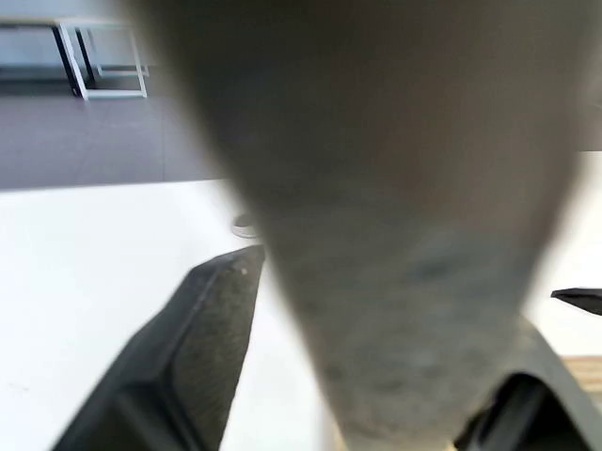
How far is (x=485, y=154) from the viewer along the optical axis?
46mm

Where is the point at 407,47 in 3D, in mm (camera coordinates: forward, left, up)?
(40, -13, 27)

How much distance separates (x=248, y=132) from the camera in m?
0.04

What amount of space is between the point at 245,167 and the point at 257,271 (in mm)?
50

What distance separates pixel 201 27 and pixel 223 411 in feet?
0.25

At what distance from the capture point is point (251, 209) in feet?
0.16

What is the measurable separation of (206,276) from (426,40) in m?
0.06

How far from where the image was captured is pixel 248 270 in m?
0.08

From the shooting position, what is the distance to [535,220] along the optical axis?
0.166ft

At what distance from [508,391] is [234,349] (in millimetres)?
61

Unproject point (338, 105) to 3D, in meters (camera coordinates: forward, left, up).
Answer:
(0.043, -0.004, 0.020)

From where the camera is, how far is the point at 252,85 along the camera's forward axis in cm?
4.2

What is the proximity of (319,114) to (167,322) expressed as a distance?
4.9 cm

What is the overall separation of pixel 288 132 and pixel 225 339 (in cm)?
5.1

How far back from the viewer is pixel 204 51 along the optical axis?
0.04m

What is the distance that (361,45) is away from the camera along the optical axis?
0.131 ft

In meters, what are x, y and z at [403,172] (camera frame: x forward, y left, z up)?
(0.047, -0.015, 0.011)

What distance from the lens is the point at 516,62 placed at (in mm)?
40
